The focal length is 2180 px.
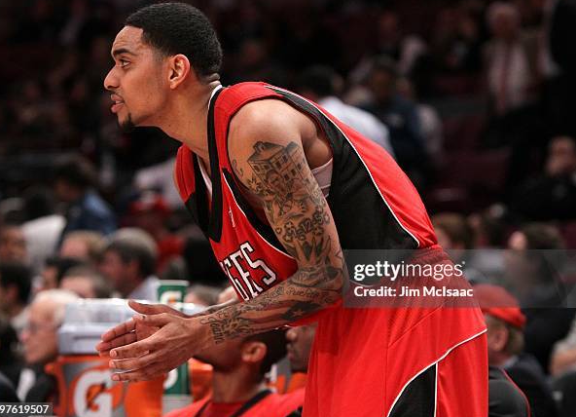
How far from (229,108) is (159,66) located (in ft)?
0.97

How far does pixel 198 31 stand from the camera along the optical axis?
558cm

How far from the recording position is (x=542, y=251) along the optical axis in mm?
7875

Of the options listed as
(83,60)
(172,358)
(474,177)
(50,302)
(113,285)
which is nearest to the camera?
(172,358)

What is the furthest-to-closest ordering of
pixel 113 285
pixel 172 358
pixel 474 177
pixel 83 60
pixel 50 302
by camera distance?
pixel 83 60 → pixel 474 177 → pixel 113 285 → pixel 50 302 → pixel 172 358

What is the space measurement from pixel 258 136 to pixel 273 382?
3168 millimetres

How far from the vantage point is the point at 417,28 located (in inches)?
920

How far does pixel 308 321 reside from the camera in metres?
5.56

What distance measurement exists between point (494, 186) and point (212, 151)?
12.6 meters

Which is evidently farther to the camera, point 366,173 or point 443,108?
point 443,108

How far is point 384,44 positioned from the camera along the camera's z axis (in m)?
22.1

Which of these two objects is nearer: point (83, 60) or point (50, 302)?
point (50, 302)

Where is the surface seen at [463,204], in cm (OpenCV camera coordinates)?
(141, -4, 1747)

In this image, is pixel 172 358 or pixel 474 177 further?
pixel 474 177

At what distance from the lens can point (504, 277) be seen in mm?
7566

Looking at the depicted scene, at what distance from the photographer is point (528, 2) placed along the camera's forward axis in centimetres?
1875

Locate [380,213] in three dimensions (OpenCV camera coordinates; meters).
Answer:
(0.23, 0.01, 5.48)

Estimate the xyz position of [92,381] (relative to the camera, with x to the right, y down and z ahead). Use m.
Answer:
(-0.68, 0.60, 7.63)

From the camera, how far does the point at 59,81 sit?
1044 inches

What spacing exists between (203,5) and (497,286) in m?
20.4

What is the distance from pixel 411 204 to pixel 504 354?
9.10 ft

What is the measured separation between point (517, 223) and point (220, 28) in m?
11.1

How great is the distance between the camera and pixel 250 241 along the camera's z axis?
18.2ft
